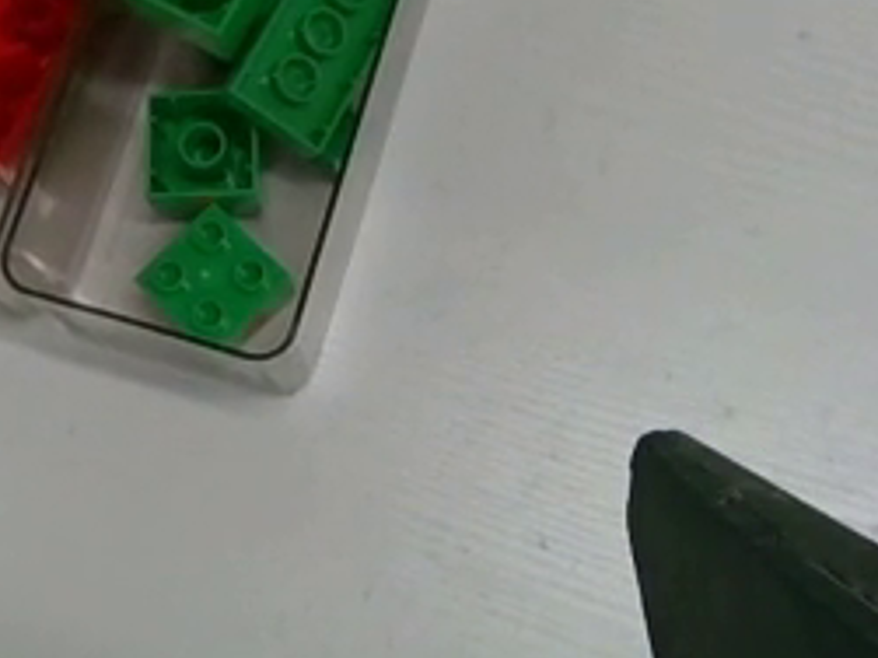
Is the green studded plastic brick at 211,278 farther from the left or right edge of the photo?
right

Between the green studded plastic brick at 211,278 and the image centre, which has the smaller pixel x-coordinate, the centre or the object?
the object

